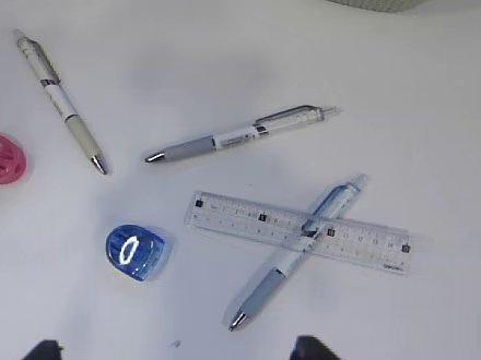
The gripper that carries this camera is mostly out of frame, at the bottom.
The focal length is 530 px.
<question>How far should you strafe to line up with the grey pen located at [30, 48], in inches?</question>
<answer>left by 4.3 inches</answer>
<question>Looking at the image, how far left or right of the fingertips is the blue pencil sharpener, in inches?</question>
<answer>left by 0.9 inches</answer>
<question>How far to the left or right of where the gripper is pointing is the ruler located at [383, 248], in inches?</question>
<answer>right by 6.0 inches</answer>
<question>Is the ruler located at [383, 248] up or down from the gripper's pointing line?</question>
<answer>down</answer>
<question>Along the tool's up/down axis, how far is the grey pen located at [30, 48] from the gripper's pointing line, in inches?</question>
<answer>up by 1.4 inches</answer>
